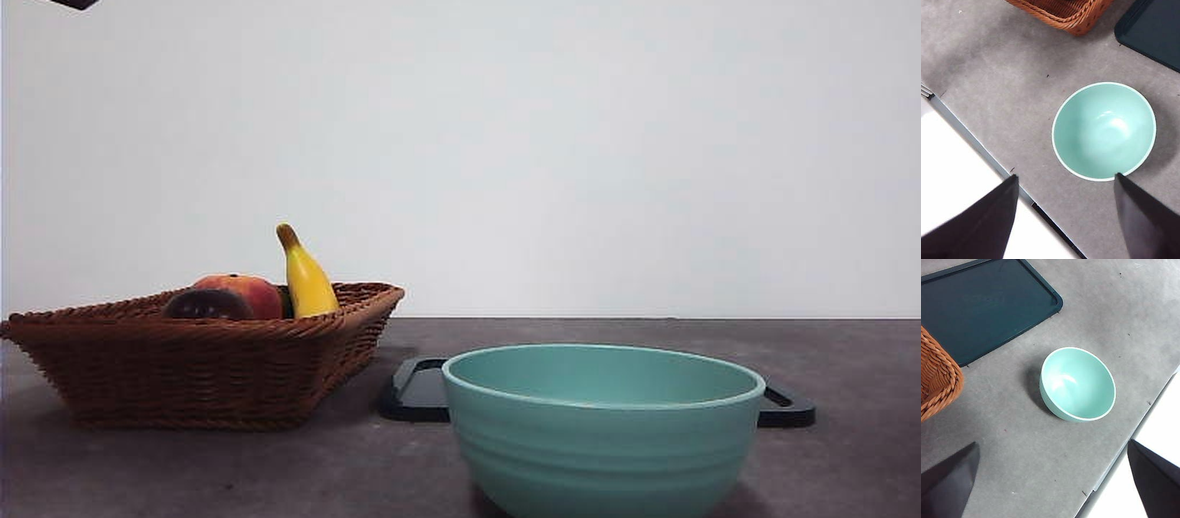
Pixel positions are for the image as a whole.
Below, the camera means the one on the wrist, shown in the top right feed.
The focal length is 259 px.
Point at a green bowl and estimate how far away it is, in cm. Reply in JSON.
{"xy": [1104, 131], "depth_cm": 35.3}
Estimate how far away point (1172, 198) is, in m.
0.295
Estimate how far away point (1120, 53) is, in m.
0.391
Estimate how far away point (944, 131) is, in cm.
45.5
